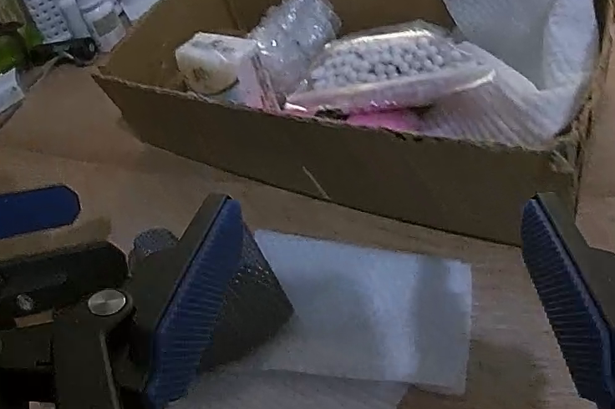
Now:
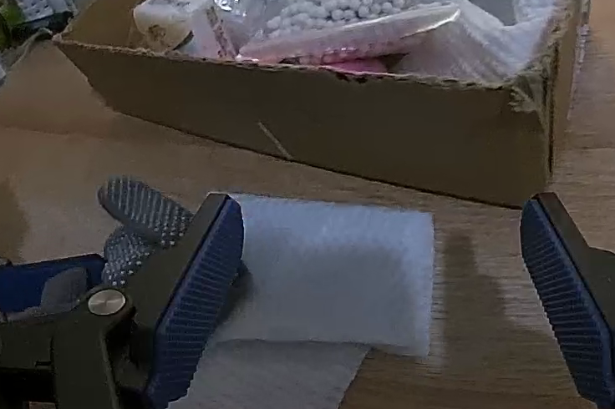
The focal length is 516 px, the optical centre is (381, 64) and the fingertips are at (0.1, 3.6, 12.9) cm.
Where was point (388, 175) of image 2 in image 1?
[425, 219]
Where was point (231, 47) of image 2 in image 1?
[273, 93]
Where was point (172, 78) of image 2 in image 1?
[212, 120]
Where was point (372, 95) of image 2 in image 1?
[419, 151]
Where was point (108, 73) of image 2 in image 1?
[146, 111]
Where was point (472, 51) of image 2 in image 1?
[508, 111]
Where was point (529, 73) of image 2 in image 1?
[566, 138]
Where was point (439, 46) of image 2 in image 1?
[473, 103]
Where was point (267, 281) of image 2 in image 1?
[310, 318]
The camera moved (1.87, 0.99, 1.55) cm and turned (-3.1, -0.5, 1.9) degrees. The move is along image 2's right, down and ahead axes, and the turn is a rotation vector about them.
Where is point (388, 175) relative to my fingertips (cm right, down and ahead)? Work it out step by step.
Same point in image 1: (425, 219)
Lens distortion: small
Corrected for the turn = (425, 219) rotated by (3.1, 0.5, -1.9) degrees = (433, 188)
Disparity in x = 433 − 388 = 45 px
Pixels from centre = 433 − 381 = 52 px
Depth = (focal length × move right − pixels from centre × move ahead) ÷ disparity = (516 × 1.87 − 52 × 1.55) ÷ 45 = (964.92 − 80.6) ÷ 45 = 884.32 ÷ 45 = 19.7 cm
Right of the camera = (x − centre x) × depth ÷ focal length = (388 − 381) × 19.7 ÷ 516 = 0.3 cm
Down from the camera = (y − centre y) × depth ÷ focal length = (175 − 64) × 19.7 ÷ 516 = 4.2 cm
From the fingertips = (right, down, depth) − fingertips = (0.3, 4.2, 19.7) − (0.1, 3.6, 12.9) = (0.2, 0.6, 6.8) cm
Between the fingers? no
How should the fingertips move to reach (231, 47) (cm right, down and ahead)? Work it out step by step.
Same point in image 1: (273, 93)
Lens distortion: small
Corrected for the turn = (273, 93) rotated by (3.1, 0.5, -1.9) degrees = (278, 69)
Disparity in x = 278 − 231 = 47 px
Pixels from centre = 278 − 381 = -103 px
Depth = (focal length × move right − pixels from centre × move ahead) ÷ disparity = (516 × 1.87 − (-103) × 1.55) ÷ 47 = (964.92 − (-159.65)) ÷ 47 = 1124.57 ÷ 47 = 23.9 cm
Right of the camera ≈ -7.1 cm
Down from the camera ≈ -0.8 cm
From the fingertips = (right, down, depth) − fingertips = (-7.1, -0.8, 23.9) − (0.1, 3.6, 12.9) = (-7.2, -4.4, 11.0) cm
Between the fingers? no
